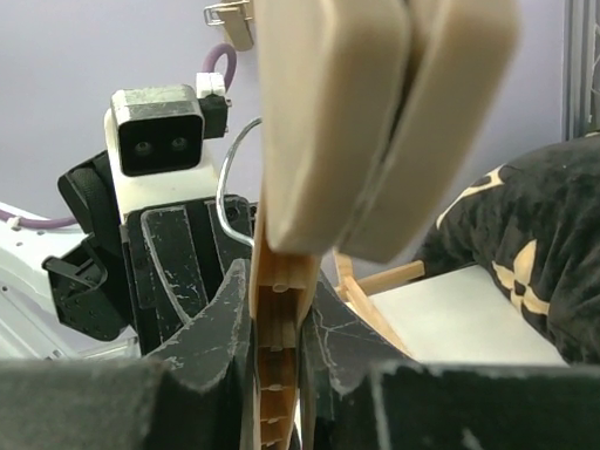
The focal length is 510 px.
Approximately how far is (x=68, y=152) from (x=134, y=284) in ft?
1.75

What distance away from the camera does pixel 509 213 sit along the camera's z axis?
0.69 metres

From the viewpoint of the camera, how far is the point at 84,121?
27.40 inches

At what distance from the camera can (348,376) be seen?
6.7 cm

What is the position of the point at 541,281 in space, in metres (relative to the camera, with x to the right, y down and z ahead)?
(0.301, 0.070, 0.640)

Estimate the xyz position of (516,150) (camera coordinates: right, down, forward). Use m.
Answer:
(0.365, -0.126, 0.863)

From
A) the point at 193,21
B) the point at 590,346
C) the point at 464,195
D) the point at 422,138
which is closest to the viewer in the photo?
the point at 422,138

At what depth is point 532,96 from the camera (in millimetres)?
827

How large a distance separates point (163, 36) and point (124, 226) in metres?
0.50

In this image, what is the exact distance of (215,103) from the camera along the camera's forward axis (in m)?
0.27

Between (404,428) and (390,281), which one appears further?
(390,281)

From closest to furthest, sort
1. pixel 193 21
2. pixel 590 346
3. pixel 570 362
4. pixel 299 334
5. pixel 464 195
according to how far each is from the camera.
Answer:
pixel 299 334
pixel 590 346
pixel 570 362
pixel 193 21
pixel 464 195

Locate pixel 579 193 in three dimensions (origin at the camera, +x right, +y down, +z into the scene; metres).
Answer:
(0.337, -0.038, 0.619)

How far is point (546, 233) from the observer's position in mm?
632

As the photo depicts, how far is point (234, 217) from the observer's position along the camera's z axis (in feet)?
0.85

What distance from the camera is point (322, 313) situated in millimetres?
101

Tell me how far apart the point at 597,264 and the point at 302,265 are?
576mm

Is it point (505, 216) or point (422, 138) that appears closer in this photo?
point (422, 138)

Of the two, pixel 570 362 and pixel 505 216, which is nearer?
pixel 570 362

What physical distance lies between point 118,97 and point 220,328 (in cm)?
18.3

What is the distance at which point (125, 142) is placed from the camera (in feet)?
0.78

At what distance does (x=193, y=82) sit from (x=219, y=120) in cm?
46.7

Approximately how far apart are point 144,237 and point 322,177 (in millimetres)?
198
